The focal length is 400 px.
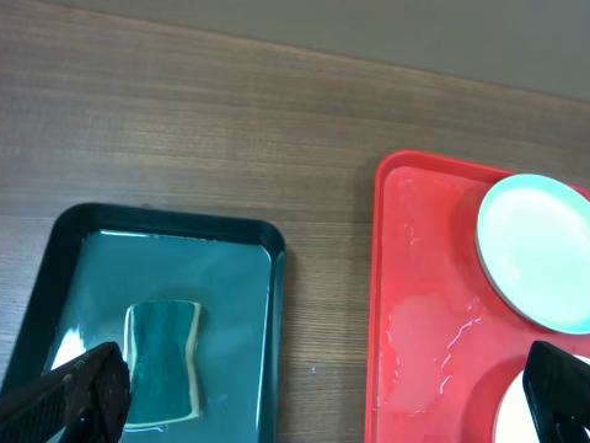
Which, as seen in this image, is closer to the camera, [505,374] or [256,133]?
[505,374]

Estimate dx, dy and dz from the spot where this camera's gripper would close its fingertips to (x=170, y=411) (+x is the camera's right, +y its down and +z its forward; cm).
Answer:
(-9.6, 10.3, 19.9)

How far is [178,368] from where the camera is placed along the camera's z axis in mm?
309

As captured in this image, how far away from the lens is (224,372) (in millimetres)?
334

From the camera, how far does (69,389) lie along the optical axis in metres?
0.08

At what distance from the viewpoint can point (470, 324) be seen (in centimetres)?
38.2

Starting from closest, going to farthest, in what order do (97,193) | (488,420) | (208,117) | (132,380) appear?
(132,380), (488,420), (97,193), (208,117)

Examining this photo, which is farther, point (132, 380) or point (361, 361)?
point (361, 361)

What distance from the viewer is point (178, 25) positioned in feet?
1.60

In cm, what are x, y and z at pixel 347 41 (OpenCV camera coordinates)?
(6.6, -22.5, 49.3)

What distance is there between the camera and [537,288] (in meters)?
0.41

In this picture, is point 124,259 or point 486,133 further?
point 486,133

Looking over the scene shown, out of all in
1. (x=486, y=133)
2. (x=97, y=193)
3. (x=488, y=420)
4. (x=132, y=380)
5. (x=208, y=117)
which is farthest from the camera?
(x=486, y=133)

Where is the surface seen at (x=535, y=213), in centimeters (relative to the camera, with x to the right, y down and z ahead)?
(28.3, -1.0, 44.7)

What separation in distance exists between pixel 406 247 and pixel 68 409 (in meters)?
0.36

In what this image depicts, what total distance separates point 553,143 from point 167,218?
1.609 ft

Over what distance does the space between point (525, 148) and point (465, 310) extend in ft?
0.81

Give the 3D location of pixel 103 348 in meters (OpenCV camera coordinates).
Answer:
(-0.042, 0.028, 0.091)

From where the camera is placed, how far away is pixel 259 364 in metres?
0.34

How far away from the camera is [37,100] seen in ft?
1.38

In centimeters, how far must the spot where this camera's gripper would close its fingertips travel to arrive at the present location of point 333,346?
27.6

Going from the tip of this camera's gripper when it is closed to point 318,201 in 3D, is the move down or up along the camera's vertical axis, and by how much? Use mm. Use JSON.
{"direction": "up", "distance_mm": 55}

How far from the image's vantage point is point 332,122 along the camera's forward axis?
46.3 centimetres

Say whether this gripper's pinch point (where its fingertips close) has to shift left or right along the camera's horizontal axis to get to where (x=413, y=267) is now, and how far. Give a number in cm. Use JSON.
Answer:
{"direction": "right", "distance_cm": 11.4}

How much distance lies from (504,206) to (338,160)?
19.9 centimetres

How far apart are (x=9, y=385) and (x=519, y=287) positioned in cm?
44.9

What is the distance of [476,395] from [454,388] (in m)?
0.02
